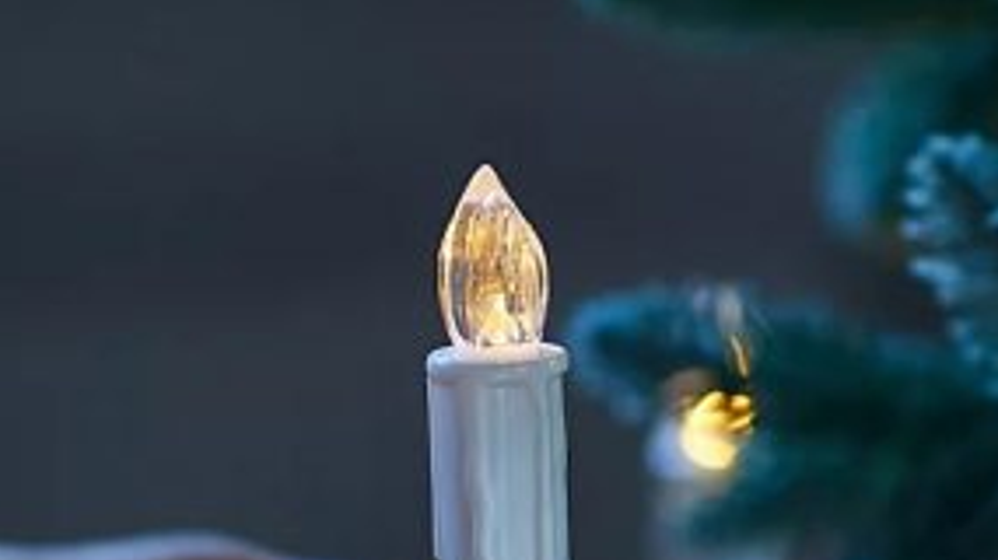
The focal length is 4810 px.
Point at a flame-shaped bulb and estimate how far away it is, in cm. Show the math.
Location: (491, 271)
Edge pixels: (481, 166), (499, 348)
Span in the image = √((499 − 481)² + (348 − 166)²) = 183 px
True span ≈ 2.5 cm
Distance from the camera = focal length × true span / span in the image = 4810 × 2.5 / 183 = 65.7 cm
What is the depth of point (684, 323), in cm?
81.4
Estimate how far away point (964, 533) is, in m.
0.817
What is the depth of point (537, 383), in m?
0.642
